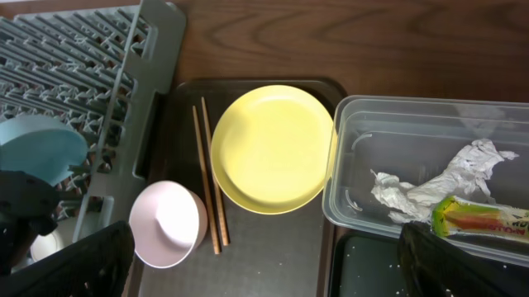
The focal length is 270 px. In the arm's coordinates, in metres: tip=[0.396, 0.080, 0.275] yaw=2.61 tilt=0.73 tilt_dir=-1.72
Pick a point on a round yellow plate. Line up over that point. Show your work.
Round yellow plate: at (270, 143)
Where the gripper would land: (330, 221)
Offset right in the picture ~ -0.082 m
Offset up in the picture ~ 0.112 m
Picture right, in the arm's axes = (cos(yaw), sin(yaw)) = (cos(2.61), sin(2.61)) = (-0.862, 0.507)
Picture up, in the arm's axes = (-sin(yaw), cos(yaw)) = (-0.507, -0.862)
Move = offset right * picture right + offset up * picture up = -0.082 * (-0.862, 0.507) + 0.112 * (-0.507, -0.862) = (0.014, -0.138) m
New position = tip + move = (0.396, 0.080) + (0.014, -0.138) = (0.410, -0.058) m
Length of the move = sqrt(0.014**2 + (-0.138)**2) = 0.139 m
Lined up already (within 0.02 m)? 0.139 >= 0.02, so no
